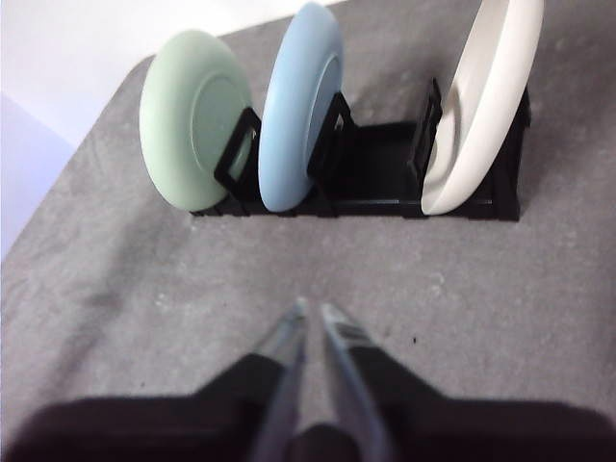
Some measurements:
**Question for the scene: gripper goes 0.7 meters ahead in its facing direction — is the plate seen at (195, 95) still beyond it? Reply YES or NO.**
NO

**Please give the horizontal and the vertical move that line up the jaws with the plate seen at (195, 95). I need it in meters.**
left: 0.120; up: 0.040

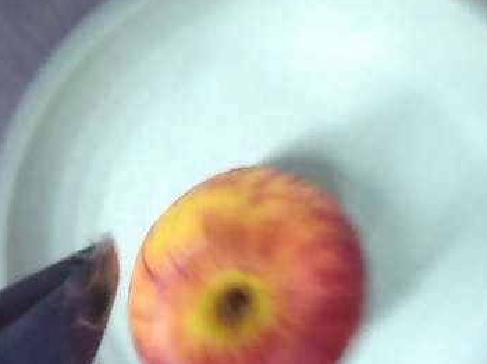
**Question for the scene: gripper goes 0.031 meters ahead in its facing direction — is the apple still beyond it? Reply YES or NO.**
NO

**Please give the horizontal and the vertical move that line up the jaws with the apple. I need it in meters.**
left: 0.022; down: 0.018

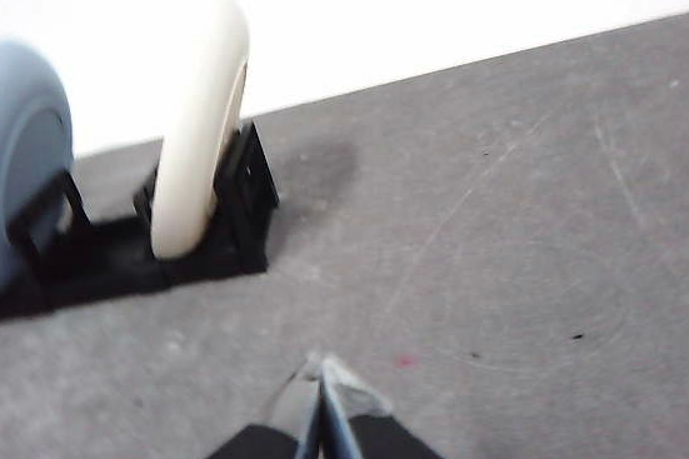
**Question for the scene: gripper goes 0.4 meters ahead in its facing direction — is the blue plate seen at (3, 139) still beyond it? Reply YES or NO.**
NO

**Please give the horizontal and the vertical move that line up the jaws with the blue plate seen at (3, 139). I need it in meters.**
left: 0.213; up: 0.013

